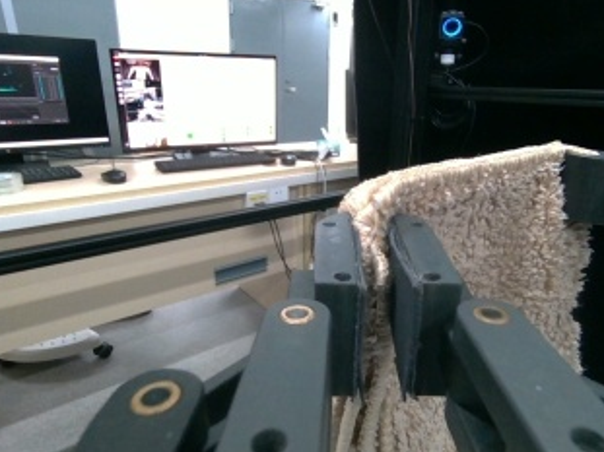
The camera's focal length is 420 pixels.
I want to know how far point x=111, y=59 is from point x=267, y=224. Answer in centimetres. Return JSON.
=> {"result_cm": 76}
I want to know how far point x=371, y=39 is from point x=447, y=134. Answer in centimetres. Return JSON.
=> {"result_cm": 39}
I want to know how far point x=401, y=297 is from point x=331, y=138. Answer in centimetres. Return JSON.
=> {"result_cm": 177}
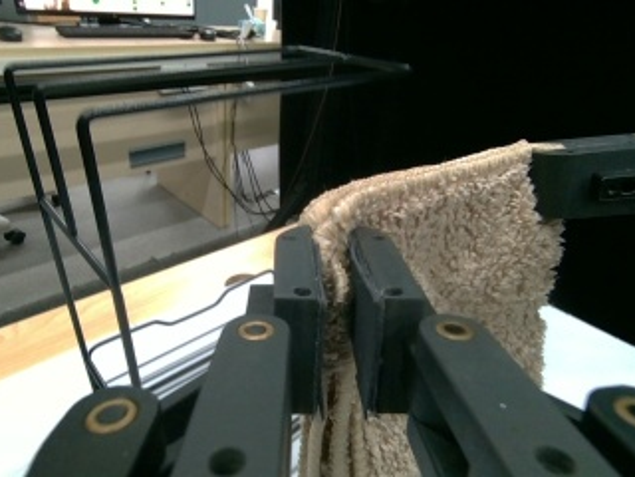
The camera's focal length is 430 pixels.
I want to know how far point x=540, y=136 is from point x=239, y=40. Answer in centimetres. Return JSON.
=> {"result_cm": 104}
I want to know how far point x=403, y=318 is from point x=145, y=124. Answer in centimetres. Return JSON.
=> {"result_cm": 148}
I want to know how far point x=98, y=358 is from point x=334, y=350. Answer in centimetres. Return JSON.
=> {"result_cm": 36}
